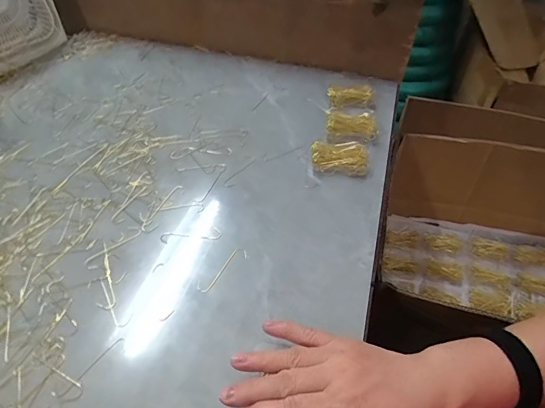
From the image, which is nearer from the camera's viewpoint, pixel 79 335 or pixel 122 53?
pixel 79 335

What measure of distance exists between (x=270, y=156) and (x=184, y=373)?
0.295 metres

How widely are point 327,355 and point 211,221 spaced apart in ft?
0.663

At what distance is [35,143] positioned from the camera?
54.4 cm

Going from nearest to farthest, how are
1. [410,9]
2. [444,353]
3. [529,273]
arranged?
[444,353] → [410,9] → [529,273]

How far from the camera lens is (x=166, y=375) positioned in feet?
1.084

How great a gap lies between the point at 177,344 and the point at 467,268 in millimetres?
617

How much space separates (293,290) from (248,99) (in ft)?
1.146

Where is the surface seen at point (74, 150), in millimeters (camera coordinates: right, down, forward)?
(-253, -69, 528)

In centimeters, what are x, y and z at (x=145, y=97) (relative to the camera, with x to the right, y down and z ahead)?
(-19.3, -16.4, 62.7)

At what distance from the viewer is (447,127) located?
4.120 feet

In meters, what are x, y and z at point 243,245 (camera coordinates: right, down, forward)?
(-0.030, 0.044, 0.423)

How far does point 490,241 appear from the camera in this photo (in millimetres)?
798

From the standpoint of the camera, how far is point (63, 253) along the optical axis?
417 mm

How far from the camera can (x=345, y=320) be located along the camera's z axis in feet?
1.184

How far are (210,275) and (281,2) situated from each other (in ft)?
1.569

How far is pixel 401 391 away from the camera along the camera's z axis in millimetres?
278

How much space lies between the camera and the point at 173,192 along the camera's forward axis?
479mm

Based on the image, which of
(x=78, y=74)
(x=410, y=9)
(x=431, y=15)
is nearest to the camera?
(x=410, y=9)

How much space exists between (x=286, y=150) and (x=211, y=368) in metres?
0.306

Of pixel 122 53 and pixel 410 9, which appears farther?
pixel 122 53

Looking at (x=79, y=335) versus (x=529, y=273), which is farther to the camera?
(x=529, y=273)

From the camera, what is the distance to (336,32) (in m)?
0.655
